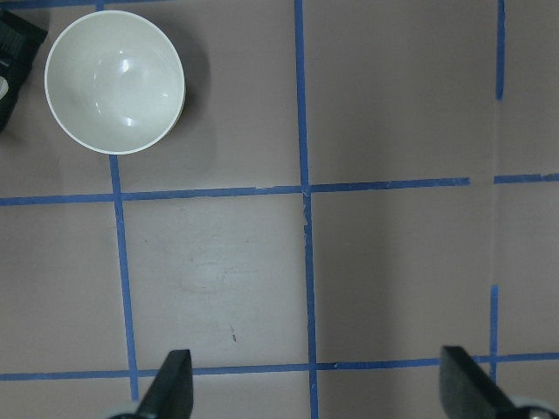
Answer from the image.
Question: Point (209, 348) is how far from the camera in centimetres? A rough figure will do.
Answer: Approximately 49 centimeters

Question: What's the depth to point (15, 318) in centimetres? A rough figure will do.
Answer: Approximately 48 centimeters

Question: What distance separates point (355, 65) from point (15, 318) in centimetres? A rough figure will do.
Answer: Approximately 49 centimeters

Question: Find the distance between point (74, 209) and the camera. Measure in centimetres. A rough figure will do.
Answer: Approximately 45 centimeters

Question: What depth would a depth sensor at the camera report for point (204, 57) in centimetres? A rough figure will do.
Answer: Approximately 43 centimeters

Question: If I'm looking through this camera, how far away is point (395, 351) in centimetres? A rough figure will do.
Answer: Approximately 50 centimeters

Question: Say whether point (181, 236) is located less than 27 centimeters from the camera that shot this.
Answer: No

